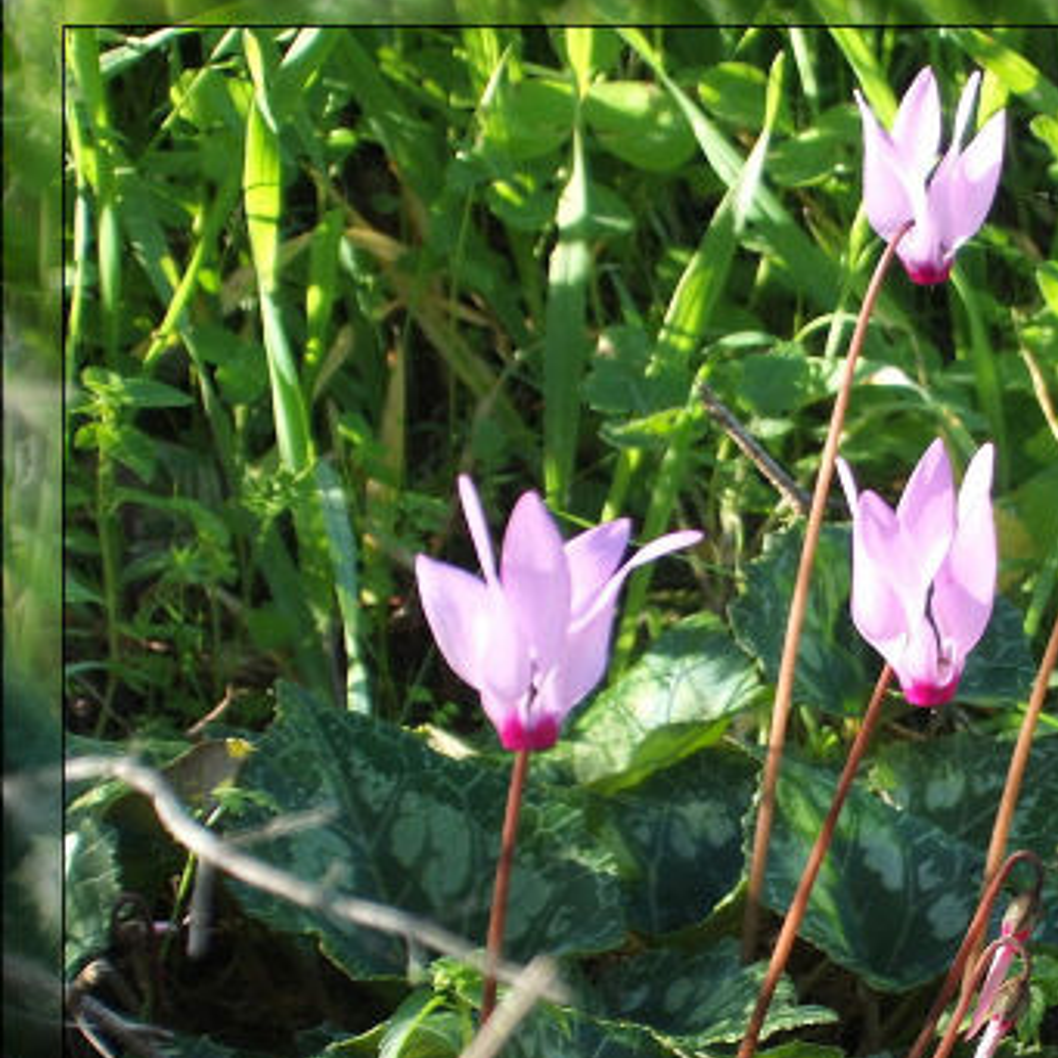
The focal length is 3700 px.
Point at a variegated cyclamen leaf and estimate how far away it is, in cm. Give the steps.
Position in the image: (411, 842)
Opposite edges: (240, 777), (625, 923)
Apparent size = sqrt((625 - 240)^2 + (923 - 777)^2) = 412 px
Real size: about 8.8 cm
Distance = focal length * real size / apparent size = 3700 * 8.8 / 412 = 79.0 cm
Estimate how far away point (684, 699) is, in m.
0.851
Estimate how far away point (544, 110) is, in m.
0.980
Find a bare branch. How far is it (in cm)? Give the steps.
Position in the image: (268, 873)
Opposite edges: (69, 761), (553, 991)
Apparent size = sqrt((553 - 69)^2 + (991 - 761)^2) = 536 px
Real size: about 8.4 cm
Distance = focal length * real size / apparent size = 3700 * 8.4 / 536 = 58.0 cm
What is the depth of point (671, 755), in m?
0.830
